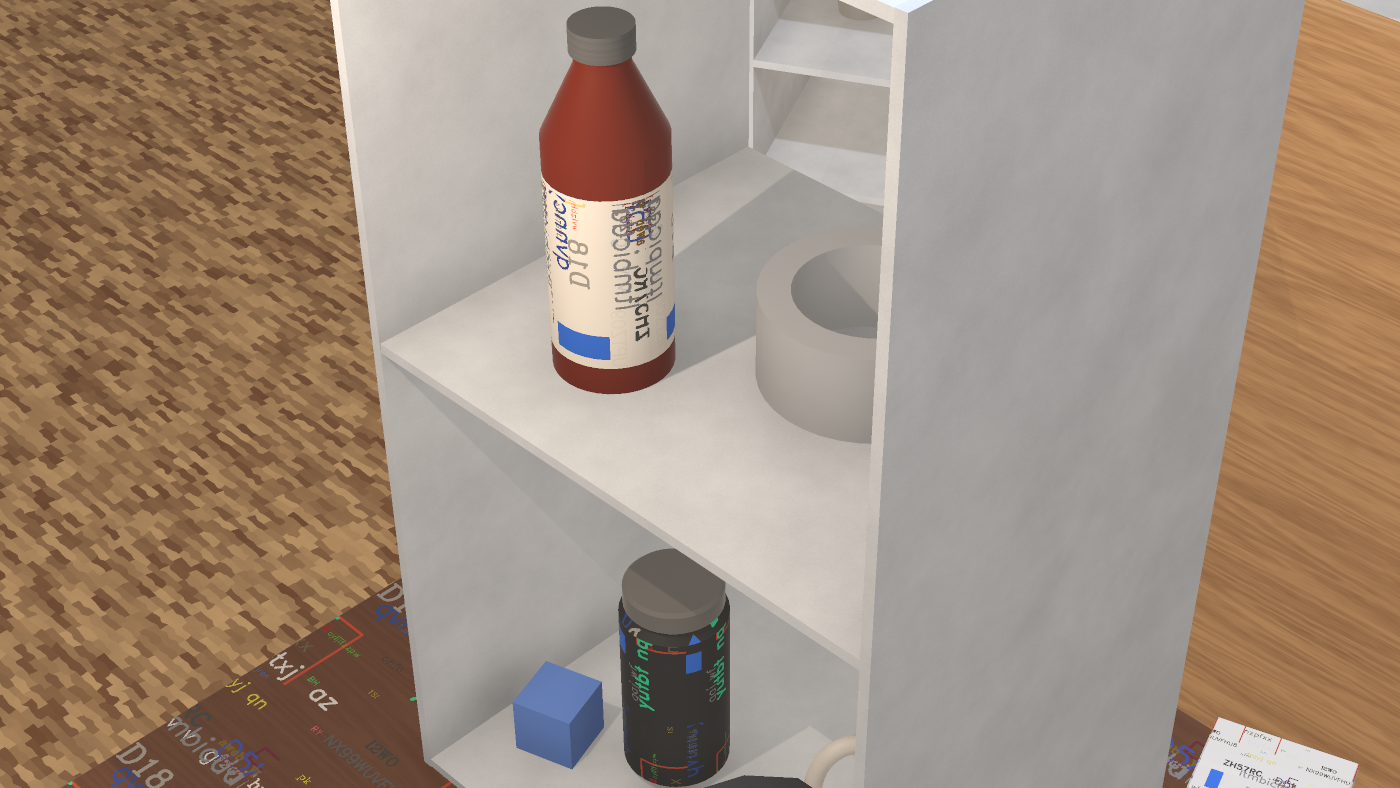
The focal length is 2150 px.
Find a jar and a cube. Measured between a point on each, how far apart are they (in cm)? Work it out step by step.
Jar: at (674, 669), depth ≈ 114.7 cm
Cube: at (558, 714), depth ≈ 120.5 cm
Gap across the image ≈ 7.3 cm
Depth gap = 120.5 − 114.7 = 5.8 cm
Distance = √(gap across the image² + depth gap²) = √(7.3² + 5.8²) = 9.3 cm
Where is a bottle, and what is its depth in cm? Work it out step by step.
Location: (608, 213)
Opposite edges: (543, 201), (672, 198)
Apparent span = √((672 − 543)² + (201 − 198)²) = 129 px
True span ≈ 5.8 cm
Distance from the camera = focal length × true span ÷ apparent span = 2150 × 5.8 ÷ 129 = 96.7 cm
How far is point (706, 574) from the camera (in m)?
1.15
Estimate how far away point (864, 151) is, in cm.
225.5
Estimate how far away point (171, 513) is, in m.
2.44
